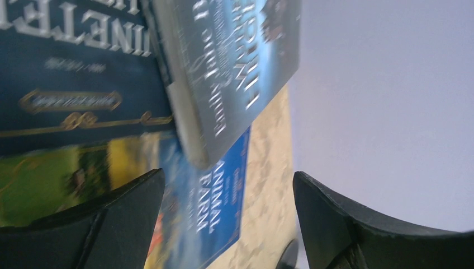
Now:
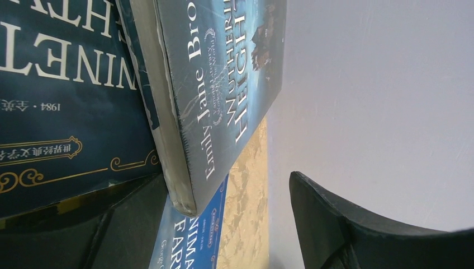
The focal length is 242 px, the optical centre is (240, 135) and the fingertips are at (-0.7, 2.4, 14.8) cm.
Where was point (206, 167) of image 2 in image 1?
[215, 124]
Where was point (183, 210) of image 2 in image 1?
[197, 162]
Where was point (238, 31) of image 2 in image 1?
[249, 1]
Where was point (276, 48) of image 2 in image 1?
[290, 25]
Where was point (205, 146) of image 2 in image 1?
[214, 104]
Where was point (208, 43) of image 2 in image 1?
[214, 7]
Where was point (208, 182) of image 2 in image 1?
[218, 139]
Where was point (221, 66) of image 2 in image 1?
[229, 31]
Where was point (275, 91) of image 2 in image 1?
[291, 67]
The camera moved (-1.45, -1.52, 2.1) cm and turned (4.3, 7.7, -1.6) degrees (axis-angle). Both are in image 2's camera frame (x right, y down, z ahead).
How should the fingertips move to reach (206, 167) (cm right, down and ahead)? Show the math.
Same point in image 1: (215, 124)
Lens distortion: small
With the camera's turn undone = (215, 124) rotated by (-4.3, -7.7, 1.6) degrees = (182, 141)
Parallax in y = 141 − 167 = -26 px
Pixels from centre = 141 − 135 = 6 px
Depth = (focal length × move down − pixels from centre × move ahead) / parallax = (242 × (-1.52) − 6 × 2.1) / (-26) = (-367.84 − 12.6) / (-26) = -380.44 / (-26) = 14.6 cm
Right of the camera = (x − centre x) × depth / focal length = (206 − 240) × 14.6 / 242 = -2.1 cm
Down from the camera = (y − centre y) × depth / focal length = (167 − 135) × 14.6 / 242 = 1.9 cm
From the fingertips = (right, down, depth) − fingertips = (-2.1, 1.9, 14.6) − (-0.7, 2.4, 14.8) = (-1.4, -0.5, -0.2) cm
Would closing now pinch that exact spot? yes
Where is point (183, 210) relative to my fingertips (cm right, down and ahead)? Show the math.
Same point in image 1: (197, 162)
Lens distortion: small
With the camera's turn undone = (197, 162) rotated by (-4.3, -7.7, 1.6) degrees = (161, 180)
Parallax in y = 180 − 210 = -30 px
Pixels from centre = 180 − 135 = 45 px
Depth = (focal length × move down − pixels from centre × move ahead) / parallax = (242 × (-1.52) − 45 × 2.1) / (-30) = (-367.84 − 94.5) / (-30) = -462.34 / (-30) = 15.4 cm
Right of the camera = (x − centre x) × depth / focal length = (183 − 240) × 15.4 / 242 = -3.6 cm
Down from the camera = (y − centre y) × depth / focal length = (210 − 135) × 15.4 / 242 = 4.8 cm
From the fingertips = (right, down, depth) − fingertips = (-3.6, 4.8, 15.4) − (-0.7, 2.4, 14.8) = (-2.9, 2.4, 0.6) cm
Would closing now pinch that exact spot? no
